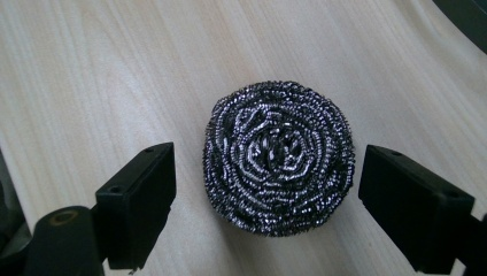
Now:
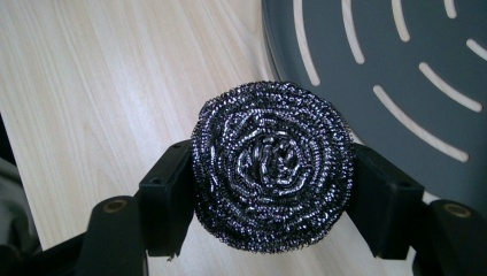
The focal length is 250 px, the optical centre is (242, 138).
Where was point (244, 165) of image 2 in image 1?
moved
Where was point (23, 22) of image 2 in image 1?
out of view
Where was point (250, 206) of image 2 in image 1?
moved
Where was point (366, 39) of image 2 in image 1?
out of view
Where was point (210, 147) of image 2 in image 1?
moved
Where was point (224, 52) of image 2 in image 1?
out of view
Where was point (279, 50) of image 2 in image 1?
out of view
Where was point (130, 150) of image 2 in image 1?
[158, 40]
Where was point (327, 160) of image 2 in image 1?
moved
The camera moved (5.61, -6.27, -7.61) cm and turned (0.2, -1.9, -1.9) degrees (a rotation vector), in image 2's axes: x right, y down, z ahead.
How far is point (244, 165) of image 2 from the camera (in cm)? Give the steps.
Same point in image 1: it moved, so can't triangulate
Estimated depth ~ 7.4 cm
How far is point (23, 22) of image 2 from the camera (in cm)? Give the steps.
Same point in image 1: out of view, so can't triangulate
Estimated depth ~ 23.2 cm
